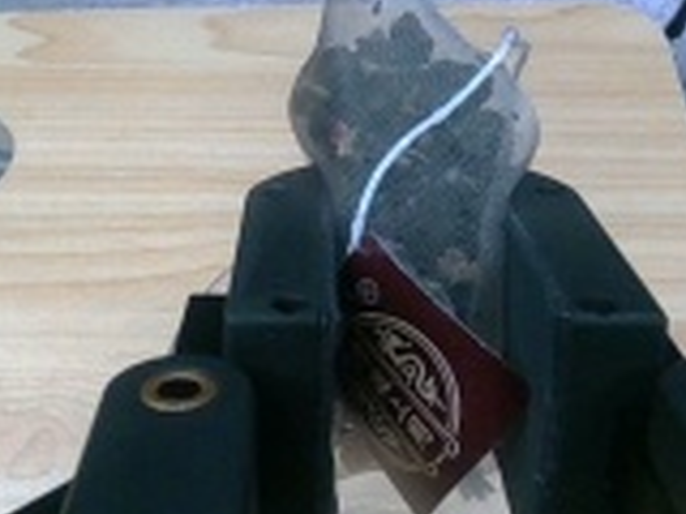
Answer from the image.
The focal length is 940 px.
What's the camera depth reading for the surface at <160, 314>? Approximately 26.7cm.
What's the camera depth reading for the surface at <207, 254>? Approximately 27.9cm.
What's the camera depth reading for the surface at <448, 207>? Approximately 9.6cm.
What's the camera depth reading for the surface at <199, 74>? Approximately 33.3cm.
